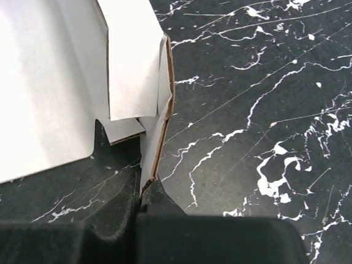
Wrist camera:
Measured sideways from the fingers, the position of the paper box at 20,88 is 77 millimeters to the left.
The forward offset of the paper box at 20,88 from the gripper's fingertips along the tool axis is 51 millimeters.
